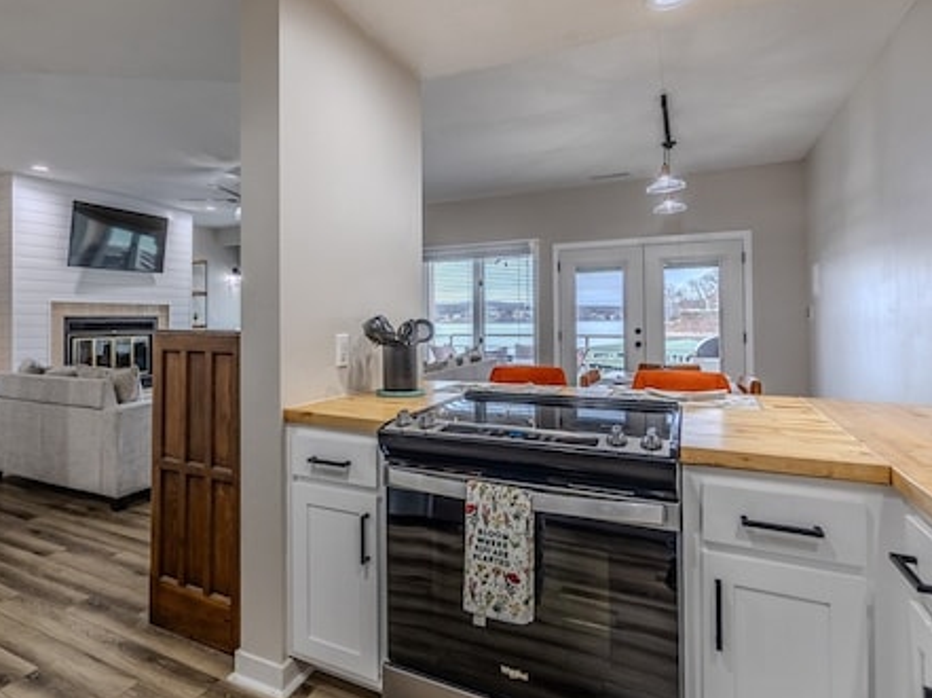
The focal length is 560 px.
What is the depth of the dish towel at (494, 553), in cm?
150.4
